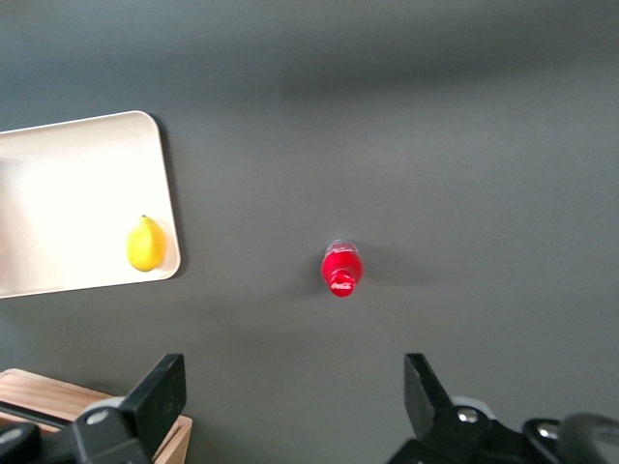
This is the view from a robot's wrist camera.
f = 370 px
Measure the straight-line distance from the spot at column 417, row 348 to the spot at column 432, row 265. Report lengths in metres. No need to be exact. Roughly 0.13 m.
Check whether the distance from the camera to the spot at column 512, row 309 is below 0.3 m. No.
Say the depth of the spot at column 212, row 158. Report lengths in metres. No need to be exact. Roughly 0.58 m.
